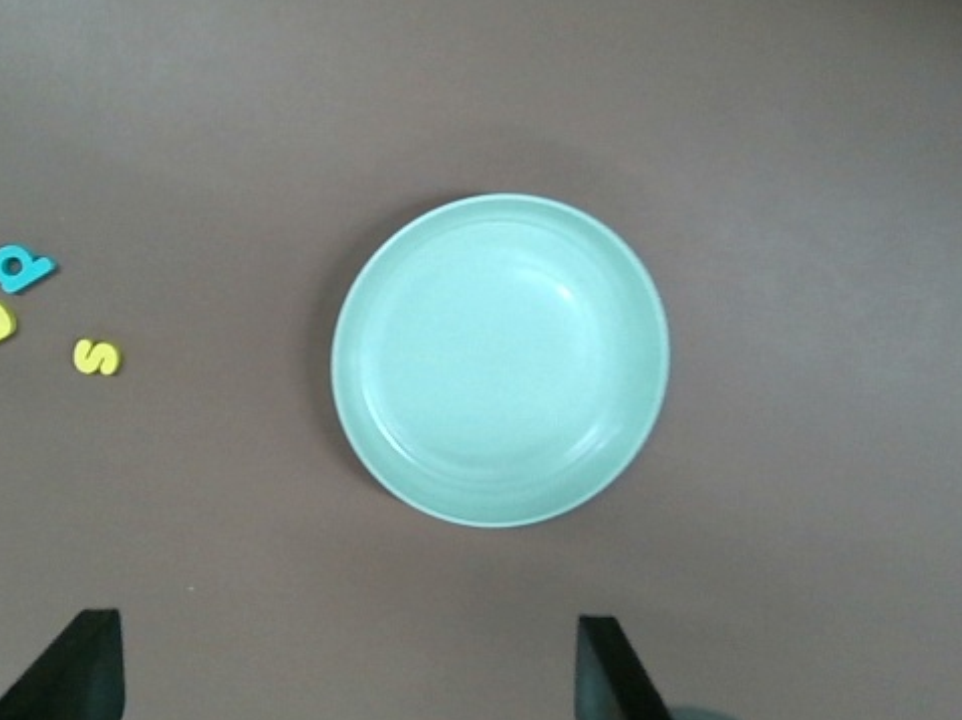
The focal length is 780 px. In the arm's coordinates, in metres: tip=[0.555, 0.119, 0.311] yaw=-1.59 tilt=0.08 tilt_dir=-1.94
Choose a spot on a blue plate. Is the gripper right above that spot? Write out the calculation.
Blue plate: at (504, 354)
Where the gripper would land: (346, 380)
Error right in the picture ≈ 0.096 m
Error up in the picture ≈ 0.010 m
Picture right, in the arm's axes = (cos(yaw), sin(yaw)) = (cos(-1.59), sin(-1.59)) = (-0.019, -1.000)
Picture up, in the arm's axes = (-sin(yaw), cos(yaw)) = (1.000, -0.019)
Move = error right · picture right + error up · picture up = 0.096 · (-0.019, -1.000) + 0.010 · (1.000, -0.019) = (0.008, -0.096) m
Target = tip + move = (0.555, 0.119) + (0.008, -0.096) = (0.563, 0.023) m
Distance to move = √(0.008² + (-0.096)²) = 0.096 m
Lined up (within 0.02 m)? 0.096 ≥ 0.02, so no
